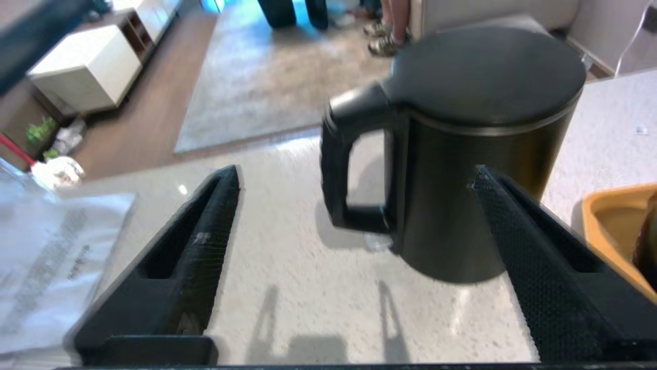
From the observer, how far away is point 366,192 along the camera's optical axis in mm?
404

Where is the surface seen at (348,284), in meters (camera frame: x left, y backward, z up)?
(-0.020, -0.336, -0.098)

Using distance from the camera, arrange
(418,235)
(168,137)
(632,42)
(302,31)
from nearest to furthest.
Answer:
(418,235)
(632,42)
(168,137)
(302,31)

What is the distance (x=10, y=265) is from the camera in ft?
1.356

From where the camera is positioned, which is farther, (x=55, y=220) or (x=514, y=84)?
(x=55, y=220)

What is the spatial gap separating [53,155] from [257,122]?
1.302 metres

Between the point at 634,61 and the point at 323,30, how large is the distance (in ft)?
6.553

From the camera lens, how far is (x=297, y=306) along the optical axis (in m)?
0.330

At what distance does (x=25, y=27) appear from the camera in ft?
7.137

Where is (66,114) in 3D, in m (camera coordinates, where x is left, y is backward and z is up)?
(1.808, -2.249, 0.506)

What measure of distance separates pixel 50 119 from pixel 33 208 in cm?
225.4

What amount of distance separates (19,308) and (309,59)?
2.308 meters

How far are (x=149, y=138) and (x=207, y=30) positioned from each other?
62.71 inches

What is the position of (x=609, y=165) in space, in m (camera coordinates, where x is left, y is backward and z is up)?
(-0.315, -0.366, 0.026)

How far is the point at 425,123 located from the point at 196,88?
255.1 cm

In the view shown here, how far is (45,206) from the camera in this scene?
47.8 cm

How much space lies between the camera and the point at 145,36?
2.750 meters

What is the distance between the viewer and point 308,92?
2124 mm

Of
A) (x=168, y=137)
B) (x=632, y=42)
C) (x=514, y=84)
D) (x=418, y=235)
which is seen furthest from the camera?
(x=168, y=137)

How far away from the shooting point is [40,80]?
2.051m

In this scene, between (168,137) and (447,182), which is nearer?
(447,182)

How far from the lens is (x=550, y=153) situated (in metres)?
0.209

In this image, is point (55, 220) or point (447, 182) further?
point (55, 220)
